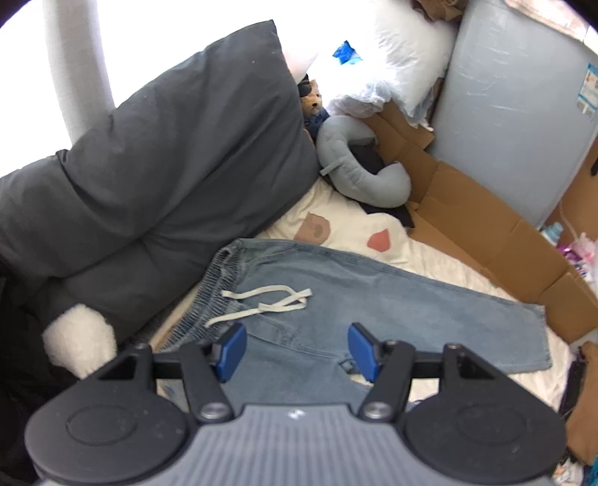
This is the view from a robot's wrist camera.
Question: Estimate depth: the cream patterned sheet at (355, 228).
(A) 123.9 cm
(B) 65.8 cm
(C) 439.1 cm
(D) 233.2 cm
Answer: B

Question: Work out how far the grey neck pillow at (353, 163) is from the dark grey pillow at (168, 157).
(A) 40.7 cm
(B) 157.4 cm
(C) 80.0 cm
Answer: A

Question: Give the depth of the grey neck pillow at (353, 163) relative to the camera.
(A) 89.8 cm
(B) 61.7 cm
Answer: B

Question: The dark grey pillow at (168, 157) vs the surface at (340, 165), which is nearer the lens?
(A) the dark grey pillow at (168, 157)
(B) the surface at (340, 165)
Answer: A

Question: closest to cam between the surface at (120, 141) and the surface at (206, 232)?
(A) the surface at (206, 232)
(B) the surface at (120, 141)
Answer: B

